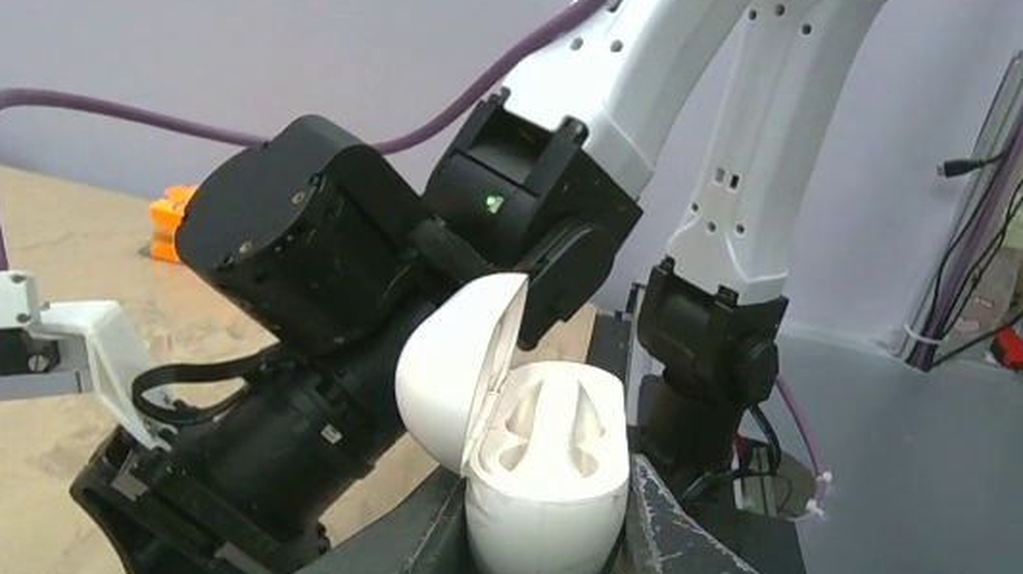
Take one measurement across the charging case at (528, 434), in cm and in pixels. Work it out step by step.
True size ≈ 5.2 cm
Endpoints: (457, 294), (599, 573)
Size in pixels = √((599 - 457)² + (573 - 294)²) = 313 px
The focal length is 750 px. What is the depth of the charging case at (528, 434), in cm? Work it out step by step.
Distance from the camera = focal length × true size / size in pixels = 750 × 5.2 / 313 = 12.5 cm
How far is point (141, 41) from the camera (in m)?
0.733
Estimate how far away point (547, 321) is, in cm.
30.1
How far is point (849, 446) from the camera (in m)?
0.606
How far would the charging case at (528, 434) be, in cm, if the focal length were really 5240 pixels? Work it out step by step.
Distance from the camera = focal length × true size / size in pixels = 5240 × 5.2 / 313 = 87.1 cm
